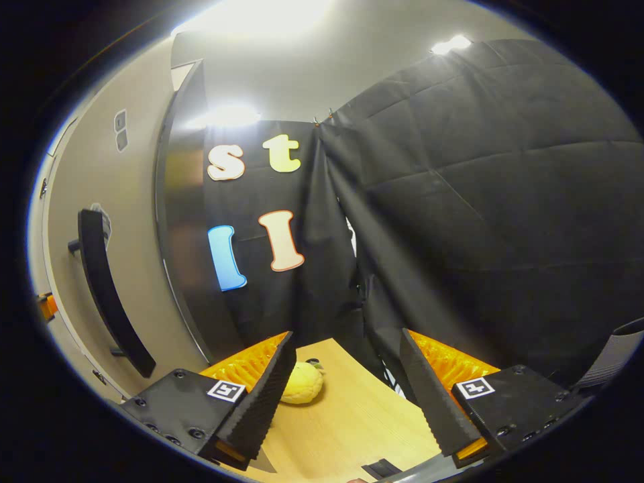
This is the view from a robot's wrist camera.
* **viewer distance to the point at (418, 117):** 22.9 inches.
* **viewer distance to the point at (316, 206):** 42.6 inches.
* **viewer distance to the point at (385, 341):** 33.6 inches.
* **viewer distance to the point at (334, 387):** 20.8 inches.
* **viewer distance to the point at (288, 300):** 37.8 inches.
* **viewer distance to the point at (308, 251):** 41.0 inches.
